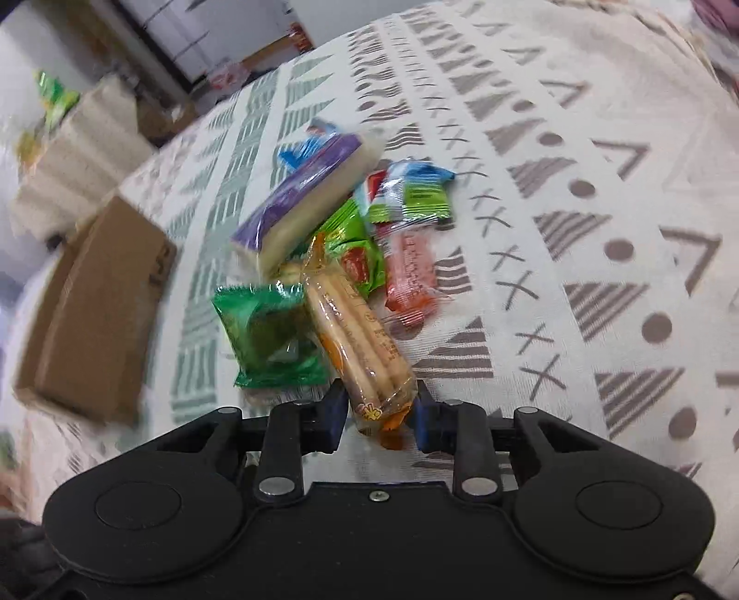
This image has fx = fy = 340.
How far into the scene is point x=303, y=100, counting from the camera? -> Its depth is about 36.0 centimeters.
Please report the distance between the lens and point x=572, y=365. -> Point x=572, y=365 sits about 13.4 centimeters away.
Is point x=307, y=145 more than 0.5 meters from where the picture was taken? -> nope
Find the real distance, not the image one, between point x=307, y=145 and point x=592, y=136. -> That's roughly 21.5 centimeters.
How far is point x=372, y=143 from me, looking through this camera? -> The camera is 21.2 centimeters from point x=372, y=143.
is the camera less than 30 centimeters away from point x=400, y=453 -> yep
